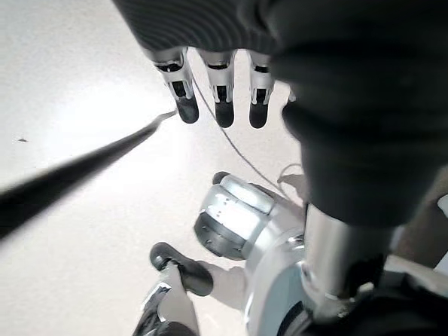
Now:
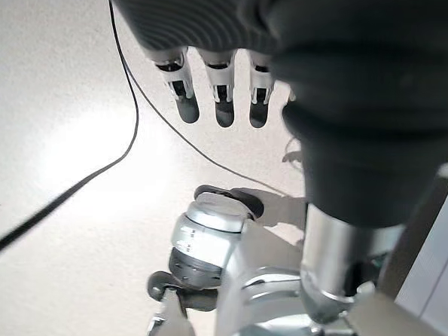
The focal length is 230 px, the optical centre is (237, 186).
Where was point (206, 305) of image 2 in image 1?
[201, 290]
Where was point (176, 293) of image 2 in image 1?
[178, 268]
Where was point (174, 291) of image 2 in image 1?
[176, 265]
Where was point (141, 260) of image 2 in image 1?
[149, 229]
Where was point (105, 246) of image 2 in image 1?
[118, 207]
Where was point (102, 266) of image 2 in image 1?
[111, 225]
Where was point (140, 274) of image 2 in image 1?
[144, 242]
